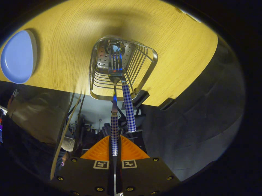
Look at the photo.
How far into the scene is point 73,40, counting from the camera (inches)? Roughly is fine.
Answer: Approx. 5 in
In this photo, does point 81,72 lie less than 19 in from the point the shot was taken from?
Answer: Yes
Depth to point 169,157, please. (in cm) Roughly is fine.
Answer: Approx. 61 cm
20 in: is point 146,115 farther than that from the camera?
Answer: Yes
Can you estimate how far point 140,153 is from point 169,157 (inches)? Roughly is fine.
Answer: Approx. 34 in
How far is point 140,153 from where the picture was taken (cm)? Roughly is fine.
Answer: Approx. 8 cm
